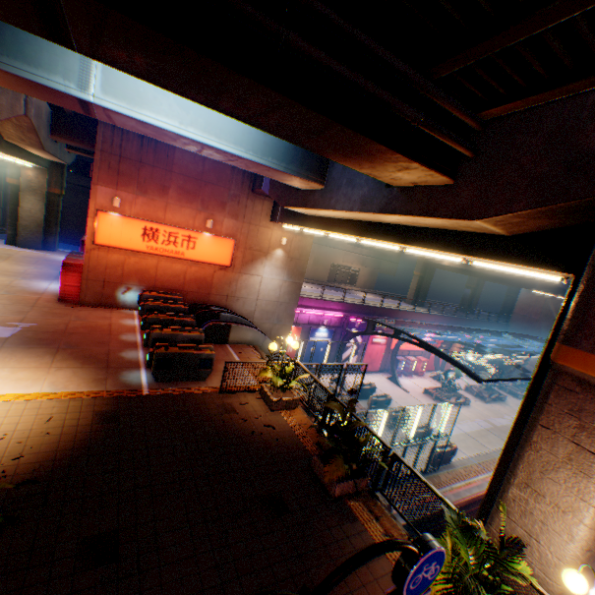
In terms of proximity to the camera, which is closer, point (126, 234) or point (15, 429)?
point (15, 429)

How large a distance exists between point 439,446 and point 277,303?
1381 centimetres

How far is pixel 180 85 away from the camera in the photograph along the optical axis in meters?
5.46

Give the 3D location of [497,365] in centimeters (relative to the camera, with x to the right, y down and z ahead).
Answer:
(2891, 982, 4492)

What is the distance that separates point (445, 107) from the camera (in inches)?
237

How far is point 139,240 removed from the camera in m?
16.0

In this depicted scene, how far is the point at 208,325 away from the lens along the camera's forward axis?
14.5 m

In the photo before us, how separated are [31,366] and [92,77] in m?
8.33

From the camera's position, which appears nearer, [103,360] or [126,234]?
[103,360]

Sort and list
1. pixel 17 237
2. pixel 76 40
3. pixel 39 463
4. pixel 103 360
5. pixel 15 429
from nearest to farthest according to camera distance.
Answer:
pixel 76 40 → pixel 39 463 → pixel 15 429 → pixel 103 360 → pixel 17 237

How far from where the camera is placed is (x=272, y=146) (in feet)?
34.0

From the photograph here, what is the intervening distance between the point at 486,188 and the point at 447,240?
2.35 m

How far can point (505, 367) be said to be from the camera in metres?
43.9

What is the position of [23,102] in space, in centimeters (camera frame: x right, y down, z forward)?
(-985, -700, 1157)

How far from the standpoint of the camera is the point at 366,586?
551 centimetres

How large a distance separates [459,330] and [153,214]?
97.5 ft

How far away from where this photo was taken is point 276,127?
639 centimetres

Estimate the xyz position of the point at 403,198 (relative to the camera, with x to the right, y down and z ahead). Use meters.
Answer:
(2.79, -2.61, 8.24)

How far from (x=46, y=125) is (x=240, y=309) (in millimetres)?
12975

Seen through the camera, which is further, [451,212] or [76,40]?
[451,212]

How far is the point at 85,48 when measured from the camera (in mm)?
4977

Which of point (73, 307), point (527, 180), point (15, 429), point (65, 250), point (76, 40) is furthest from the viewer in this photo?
point (65, 250)

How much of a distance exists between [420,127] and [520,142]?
1.93m
